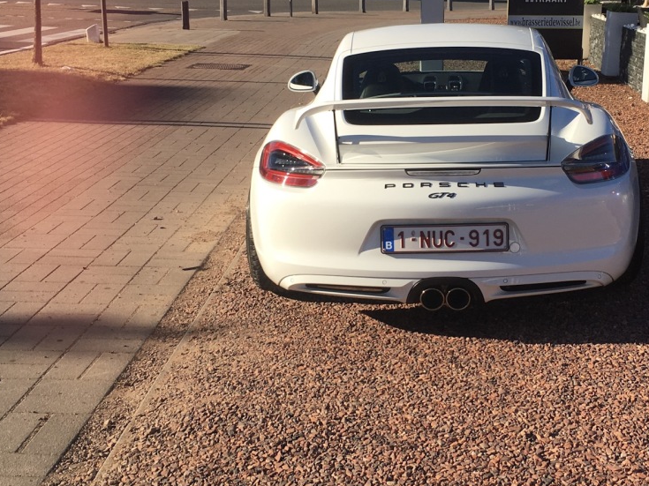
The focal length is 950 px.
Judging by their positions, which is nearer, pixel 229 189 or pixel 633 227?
pixel 633 227

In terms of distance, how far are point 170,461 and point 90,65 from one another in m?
13.3

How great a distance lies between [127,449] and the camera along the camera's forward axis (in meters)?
3.69

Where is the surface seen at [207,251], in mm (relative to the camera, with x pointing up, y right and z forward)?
(-55, -741, 6186)

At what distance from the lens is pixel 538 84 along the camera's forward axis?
5109 mm

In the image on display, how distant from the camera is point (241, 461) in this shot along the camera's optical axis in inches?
139

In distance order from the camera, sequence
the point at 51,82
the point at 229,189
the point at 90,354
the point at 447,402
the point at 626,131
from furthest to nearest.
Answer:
the point at 51,82, the point at 626,131, the point at 229,189, the point at 90,354, the point at 447,402

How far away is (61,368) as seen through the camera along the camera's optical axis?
14.7 feet

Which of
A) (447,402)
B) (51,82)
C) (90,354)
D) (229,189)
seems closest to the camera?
(447,402)

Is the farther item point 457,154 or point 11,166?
point 11,166

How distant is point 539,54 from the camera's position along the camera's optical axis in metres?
5.27

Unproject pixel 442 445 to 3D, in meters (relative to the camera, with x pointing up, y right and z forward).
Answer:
(-0.76, 0.44, 3.56)

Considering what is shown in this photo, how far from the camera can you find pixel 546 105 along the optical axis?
4.39 metres

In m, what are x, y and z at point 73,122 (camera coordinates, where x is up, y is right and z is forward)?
(1.36, -2.80, 11.02)

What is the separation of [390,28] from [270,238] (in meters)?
2.10

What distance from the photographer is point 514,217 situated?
4190 millimetres

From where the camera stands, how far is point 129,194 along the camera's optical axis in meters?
7.67

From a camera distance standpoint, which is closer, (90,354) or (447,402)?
(447,402)

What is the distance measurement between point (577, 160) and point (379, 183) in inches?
36.5

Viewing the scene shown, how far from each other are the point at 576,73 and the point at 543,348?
2083 millimetres

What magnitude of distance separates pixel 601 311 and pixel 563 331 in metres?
0.34

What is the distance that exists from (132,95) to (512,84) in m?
8.73

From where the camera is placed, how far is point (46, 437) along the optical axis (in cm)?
380
